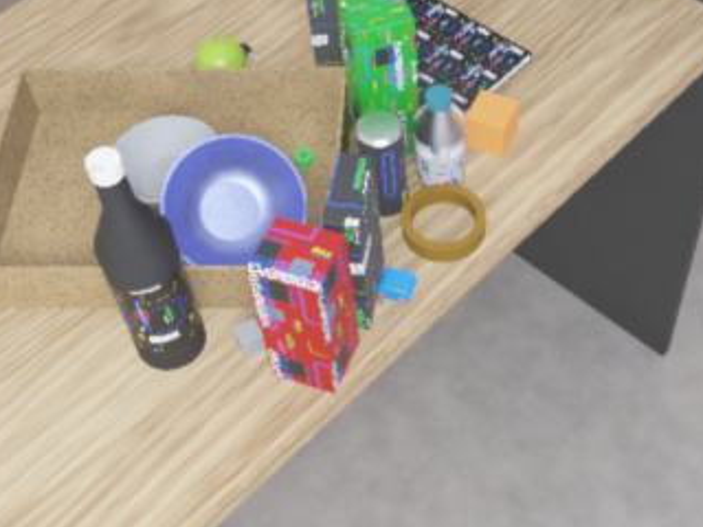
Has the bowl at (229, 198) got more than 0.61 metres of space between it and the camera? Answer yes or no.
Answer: yes
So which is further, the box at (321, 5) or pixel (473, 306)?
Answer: pixel (473, 306)
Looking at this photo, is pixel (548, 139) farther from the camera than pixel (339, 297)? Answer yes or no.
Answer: yes
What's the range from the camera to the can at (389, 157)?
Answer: 1.27 metres
